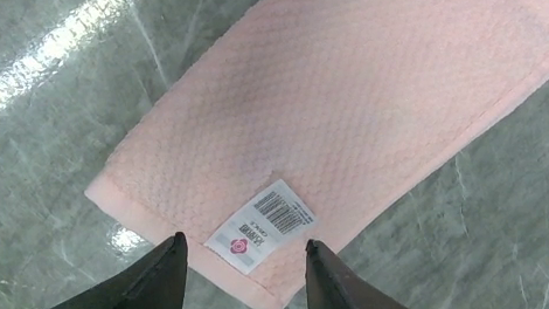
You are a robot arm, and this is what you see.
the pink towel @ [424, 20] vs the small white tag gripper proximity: the small white tag
